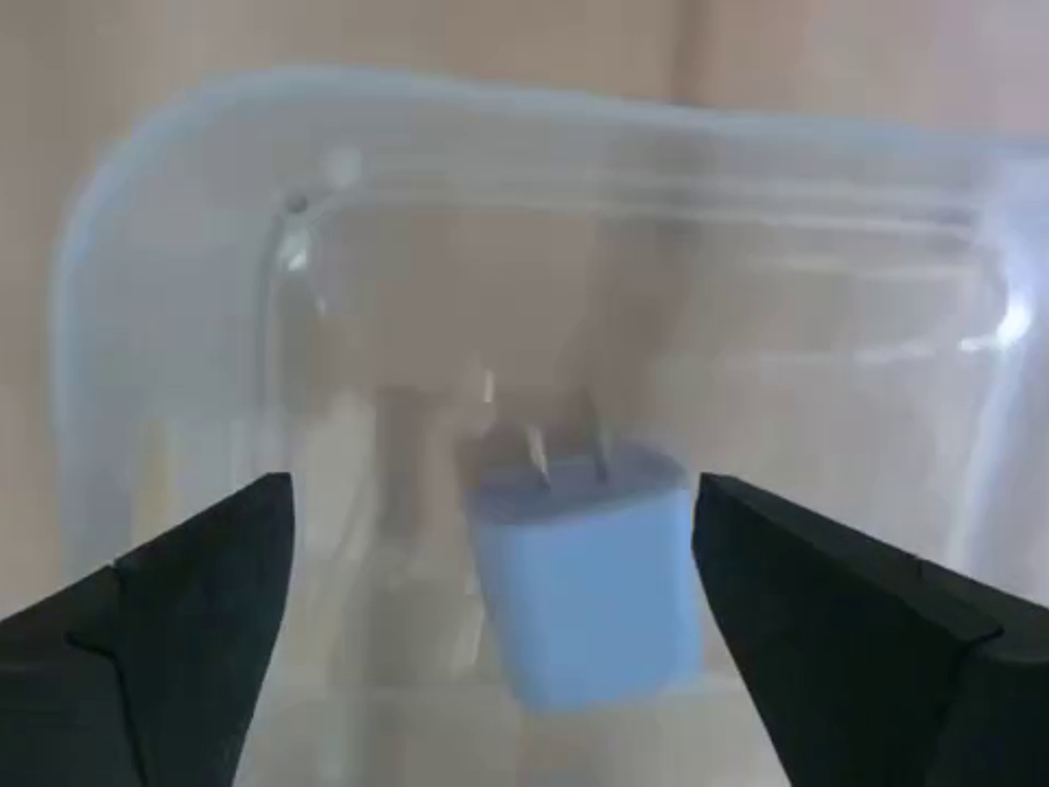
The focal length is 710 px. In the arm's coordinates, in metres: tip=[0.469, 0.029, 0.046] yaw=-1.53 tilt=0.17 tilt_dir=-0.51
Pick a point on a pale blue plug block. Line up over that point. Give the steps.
Pale blue plug block: at (584, 558)
Going straight down, the gripper lands at: (470, 424)
Gap right in the picture ~ 0.020 m
Gap up in the picture ~ -0.022 m
Picture right, in the arm's axes = (cos(yaw), sin(yaw)) = (cos(-1.53), sin(-1.53)) = (0.041, -0.999)
Picture up, in the arm's axes = (-sin(yaw), cos(yaw)) = (0.999, 0.041)
Move = gap right * picture right + gap up * picture up = 0.020 * (0.041, -0.999) + (-0.022) * (0.999, 0.041) = (-0.021, -0.021) m
Target = tip + move = (0.469, 0.029) + (-0.021, -0.021) = (0.448, 0.008) m
Distance to move = sqrt((-0.021)**2 + (-0.021)**2) = 0.030 m
Lined up to begin with (within 0.02 m)? 0.030 >= 0.02, so no
